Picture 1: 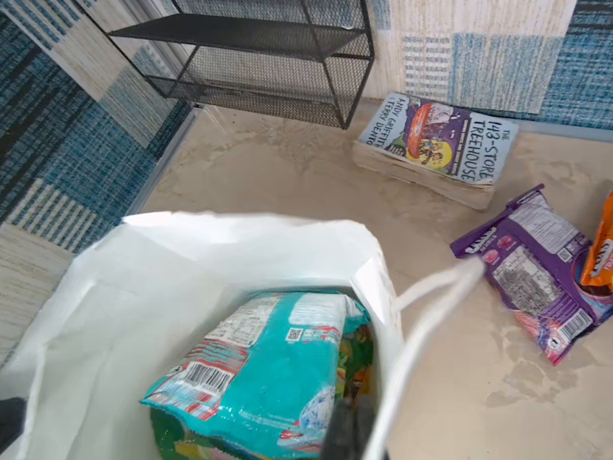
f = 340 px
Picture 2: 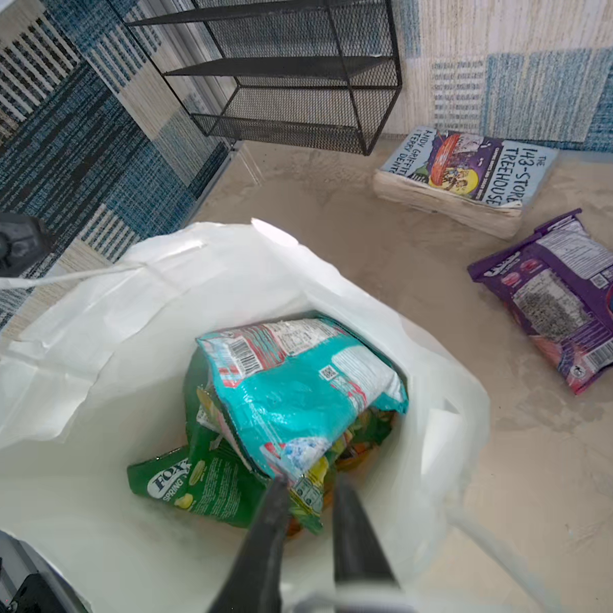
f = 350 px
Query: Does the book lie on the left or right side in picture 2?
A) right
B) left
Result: A)
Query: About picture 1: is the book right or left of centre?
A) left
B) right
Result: B)
